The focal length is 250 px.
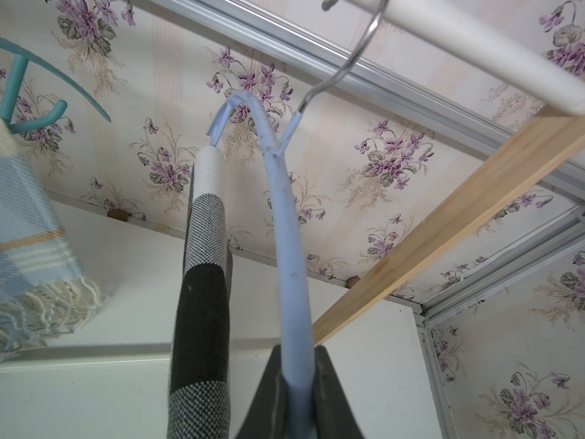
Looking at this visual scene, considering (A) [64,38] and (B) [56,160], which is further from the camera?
(B) [56,160]

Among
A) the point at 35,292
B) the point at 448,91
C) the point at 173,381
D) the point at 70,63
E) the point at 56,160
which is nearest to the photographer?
the point at 173,381

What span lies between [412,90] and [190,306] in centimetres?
30.8

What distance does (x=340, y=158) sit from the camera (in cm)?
39.9

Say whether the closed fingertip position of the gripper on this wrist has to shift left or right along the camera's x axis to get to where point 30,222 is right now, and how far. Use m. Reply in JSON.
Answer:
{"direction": "left", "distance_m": 0.225}

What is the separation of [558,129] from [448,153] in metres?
0.265

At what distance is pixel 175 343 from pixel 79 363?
298mm

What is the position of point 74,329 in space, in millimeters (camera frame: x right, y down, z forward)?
(-314, 147, 357)

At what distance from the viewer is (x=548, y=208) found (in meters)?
0.413

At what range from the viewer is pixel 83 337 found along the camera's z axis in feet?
1.163

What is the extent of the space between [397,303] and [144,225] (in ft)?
1.999

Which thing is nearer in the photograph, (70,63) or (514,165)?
(514,165)

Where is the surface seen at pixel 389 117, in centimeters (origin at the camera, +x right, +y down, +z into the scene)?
(13.8, -13.5, 34.8)

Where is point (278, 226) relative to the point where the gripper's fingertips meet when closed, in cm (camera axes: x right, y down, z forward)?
(-0.7, -4.8, 0.1)

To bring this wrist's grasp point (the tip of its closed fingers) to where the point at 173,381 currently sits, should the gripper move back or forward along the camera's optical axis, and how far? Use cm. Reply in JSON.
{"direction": "forward", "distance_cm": 5.1}

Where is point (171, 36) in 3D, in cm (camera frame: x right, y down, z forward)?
(-15.2, -21.5, 30.9)

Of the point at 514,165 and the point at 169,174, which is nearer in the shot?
the point at 514,165

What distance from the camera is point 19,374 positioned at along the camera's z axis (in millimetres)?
313

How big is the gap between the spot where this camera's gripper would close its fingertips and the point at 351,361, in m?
0.442

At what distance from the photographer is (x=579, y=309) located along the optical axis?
1.288 feet

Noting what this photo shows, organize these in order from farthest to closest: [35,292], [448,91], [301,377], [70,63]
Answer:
[70,63]
[448,91]
[35,292]
[301,377]

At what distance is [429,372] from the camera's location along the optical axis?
1.737 feet

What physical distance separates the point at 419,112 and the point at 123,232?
0.522 metres

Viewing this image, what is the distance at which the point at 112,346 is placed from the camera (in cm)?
36.0

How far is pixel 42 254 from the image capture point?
0.232 m

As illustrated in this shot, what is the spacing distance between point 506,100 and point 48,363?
2.226 feet

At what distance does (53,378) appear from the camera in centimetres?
32.1
